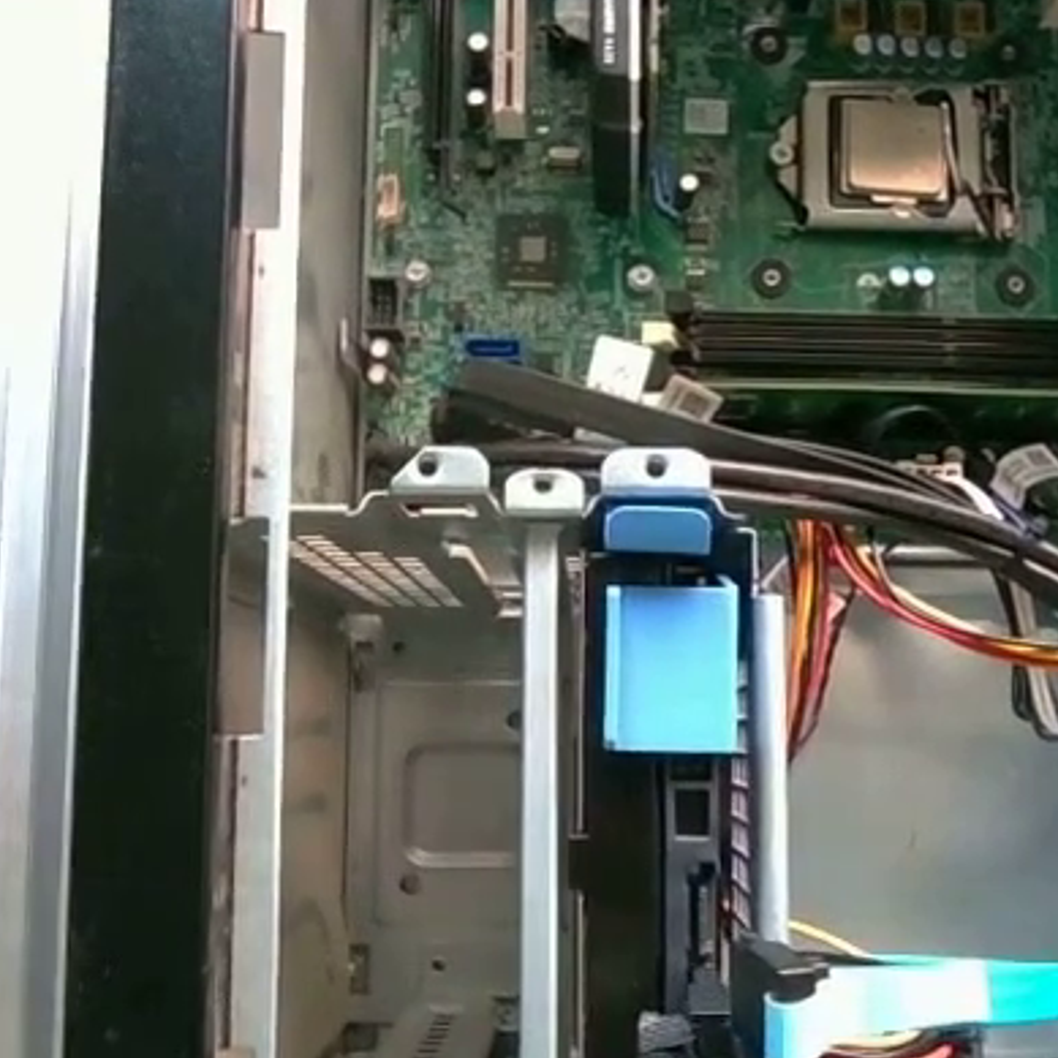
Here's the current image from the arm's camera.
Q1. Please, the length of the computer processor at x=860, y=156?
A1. 73 mm

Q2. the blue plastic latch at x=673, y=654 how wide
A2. 21 mm

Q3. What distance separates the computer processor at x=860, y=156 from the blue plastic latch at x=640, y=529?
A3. 209 mm

